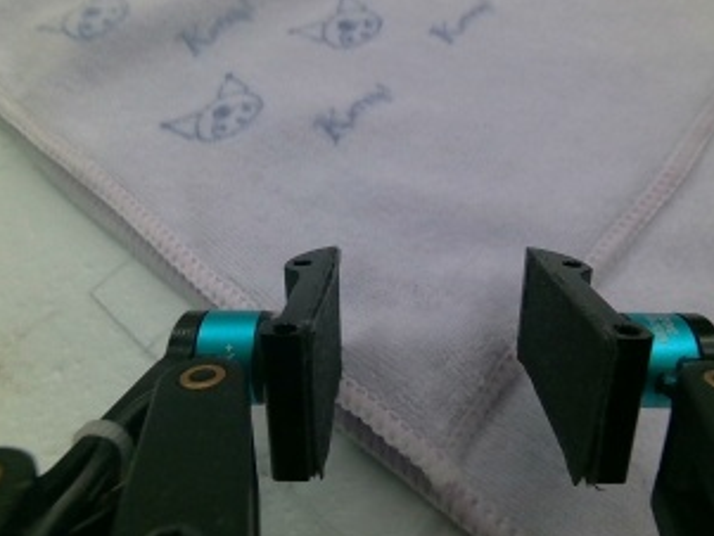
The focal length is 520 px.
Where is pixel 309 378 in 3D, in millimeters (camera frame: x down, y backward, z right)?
(15, -73, -7)

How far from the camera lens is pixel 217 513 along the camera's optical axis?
0.159ft

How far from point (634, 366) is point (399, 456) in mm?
57

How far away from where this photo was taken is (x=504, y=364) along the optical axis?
0.116 meters

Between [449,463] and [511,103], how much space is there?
10.9 centimetres

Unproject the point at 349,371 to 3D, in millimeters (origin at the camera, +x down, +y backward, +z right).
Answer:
(24, -118, -2)

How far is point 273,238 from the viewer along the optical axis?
0.451 feet

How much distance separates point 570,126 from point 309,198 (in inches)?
3.19

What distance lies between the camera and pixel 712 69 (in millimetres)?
160

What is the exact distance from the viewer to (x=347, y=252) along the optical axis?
13.4cm

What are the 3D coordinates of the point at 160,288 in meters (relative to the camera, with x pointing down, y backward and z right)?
(0.005, -0.132, -0.049)

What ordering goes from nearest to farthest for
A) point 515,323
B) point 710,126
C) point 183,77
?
point 515,323 → point 710,126 → point 183,77

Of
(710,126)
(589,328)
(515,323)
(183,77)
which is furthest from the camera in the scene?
(183,77)

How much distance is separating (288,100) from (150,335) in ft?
0.273

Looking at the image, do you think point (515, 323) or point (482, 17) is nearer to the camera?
point (515, 323)

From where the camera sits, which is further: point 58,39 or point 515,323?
point 58,39

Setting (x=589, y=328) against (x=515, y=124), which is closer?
(x=589, y=328)

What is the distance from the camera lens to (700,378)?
0.213 ft

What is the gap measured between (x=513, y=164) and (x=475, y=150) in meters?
0.012

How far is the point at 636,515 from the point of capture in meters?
0.099

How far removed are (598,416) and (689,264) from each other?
3.11 inches

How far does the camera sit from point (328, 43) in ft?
0.577

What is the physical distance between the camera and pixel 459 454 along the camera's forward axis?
108mm
